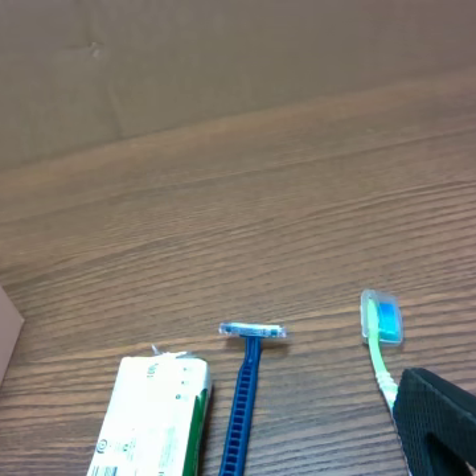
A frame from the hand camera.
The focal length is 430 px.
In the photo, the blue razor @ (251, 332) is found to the right of the gripper.
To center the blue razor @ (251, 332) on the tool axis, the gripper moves 0.043 m to the right and 0.105 m down.
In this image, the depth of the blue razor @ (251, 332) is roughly 0.284 m.
